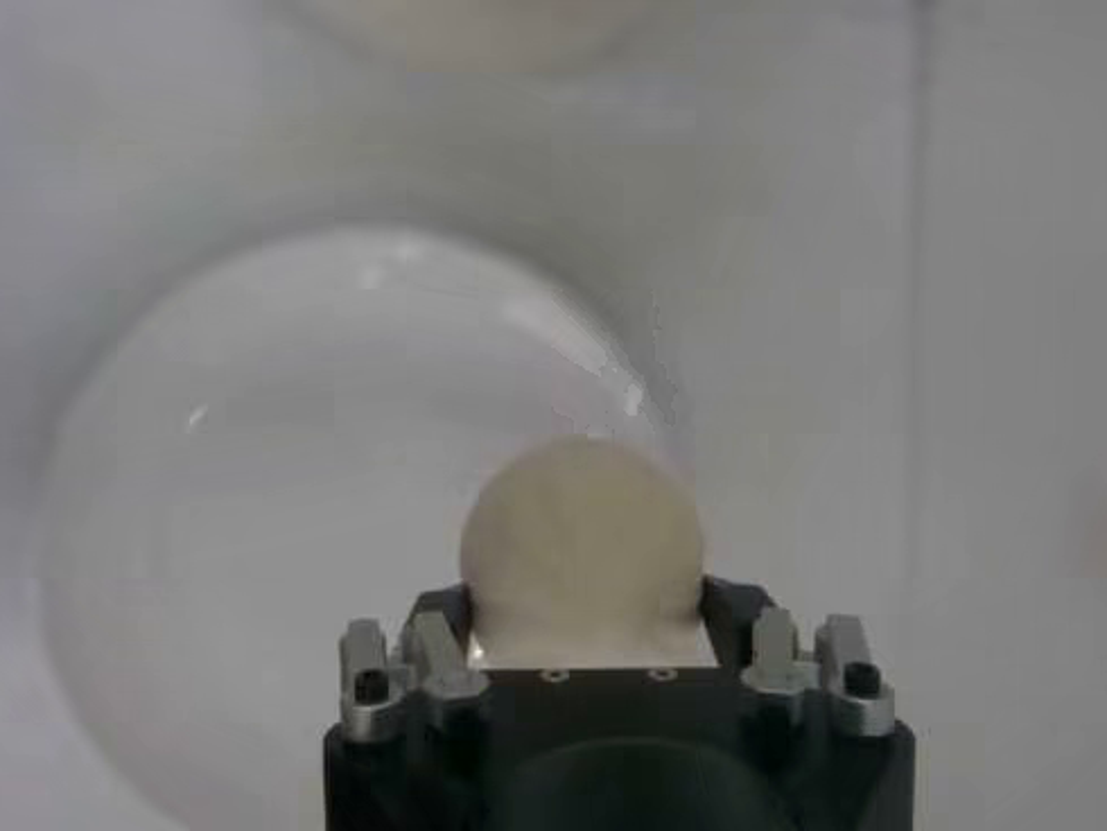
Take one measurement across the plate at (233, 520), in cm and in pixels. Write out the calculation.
Actual span: about 30.1 cm
Edges: (91, 730), (510, 259)
Span in the image = sqrt((510 - 91)^2 + (730 - 259)^2) = 630 px
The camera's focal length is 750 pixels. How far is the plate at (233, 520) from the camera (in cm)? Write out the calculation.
Distance = focal length * actual span / span in the image = 750 * 30.1 / 630 = 35.8 cm
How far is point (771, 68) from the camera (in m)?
0.457
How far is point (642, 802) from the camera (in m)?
0.127
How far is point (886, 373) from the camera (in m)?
0.488
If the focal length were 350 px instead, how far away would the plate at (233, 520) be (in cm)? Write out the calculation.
Distance = focal length * actual span / span in the image = 350 * 30.1 / 630 = 16.7 cm
